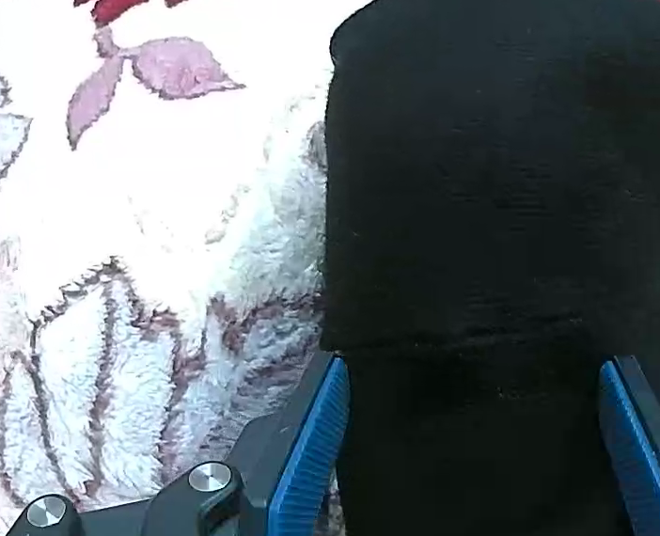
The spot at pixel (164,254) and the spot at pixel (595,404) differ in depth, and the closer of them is the spot at pixel (595,404).
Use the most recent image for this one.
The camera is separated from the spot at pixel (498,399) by 0.11 m.
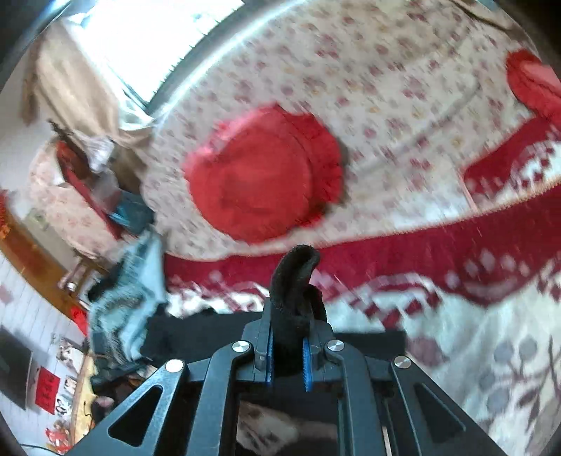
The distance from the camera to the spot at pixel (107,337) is 0.49 m.
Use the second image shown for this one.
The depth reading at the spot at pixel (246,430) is 0.25 m.
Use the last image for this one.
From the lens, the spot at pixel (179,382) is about 0.06 m away.
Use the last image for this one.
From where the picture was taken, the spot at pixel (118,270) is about 0.59 m away.
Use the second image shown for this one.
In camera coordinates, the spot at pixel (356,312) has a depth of 0.26 m.
